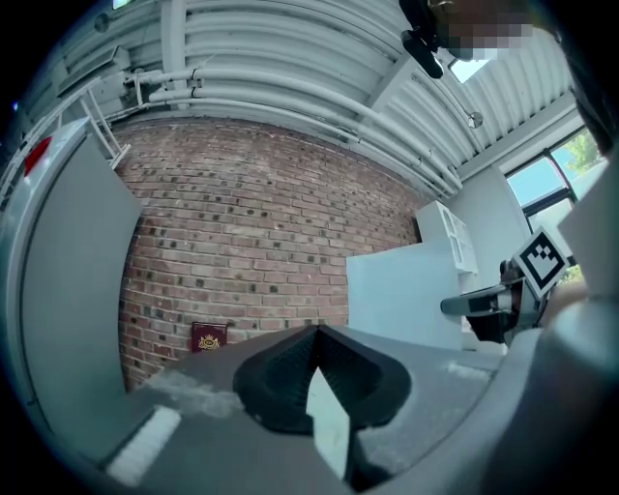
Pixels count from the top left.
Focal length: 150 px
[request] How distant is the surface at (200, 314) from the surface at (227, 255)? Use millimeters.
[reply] 312 millimeters
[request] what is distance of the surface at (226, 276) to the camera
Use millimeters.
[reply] 637 millimeters
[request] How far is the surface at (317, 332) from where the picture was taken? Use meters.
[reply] 0.098 meters
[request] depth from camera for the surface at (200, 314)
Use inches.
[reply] 21.4 inches
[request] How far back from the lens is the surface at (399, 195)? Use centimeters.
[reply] 137.8 centimeters
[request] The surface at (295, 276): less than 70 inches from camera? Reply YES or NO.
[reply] YES
